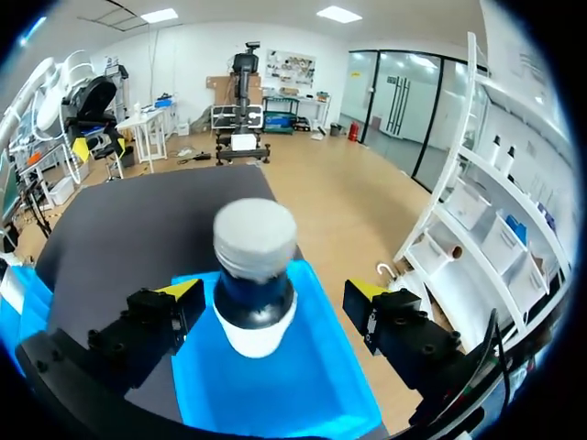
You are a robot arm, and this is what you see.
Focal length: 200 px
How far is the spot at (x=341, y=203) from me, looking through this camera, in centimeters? The spot at (x=341, y=203) sits about 186.9 centimeters away.
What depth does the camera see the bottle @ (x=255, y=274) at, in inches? 3.3 inches or so.
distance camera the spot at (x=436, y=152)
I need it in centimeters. I'd estimate 217.4 centimeters.
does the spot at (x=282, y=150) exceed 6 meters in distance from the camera No
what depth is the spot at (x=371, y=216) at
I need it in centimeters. 173.4 centimeters or so.
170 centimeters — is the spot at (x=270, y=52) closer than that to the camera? No
